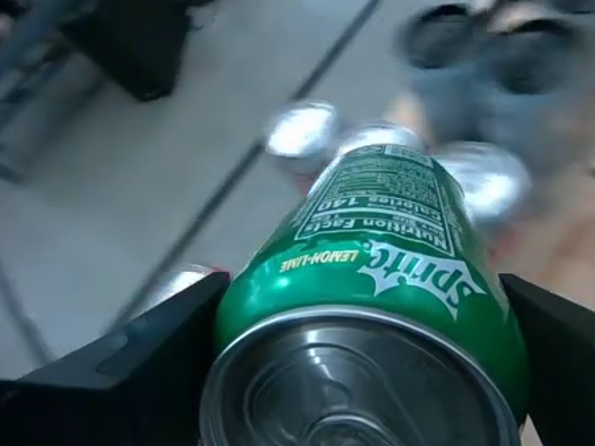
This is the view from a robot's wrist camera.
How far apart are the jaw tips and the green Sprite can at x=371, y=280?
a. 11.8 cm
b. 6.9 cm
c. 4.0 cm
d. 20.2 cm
c.
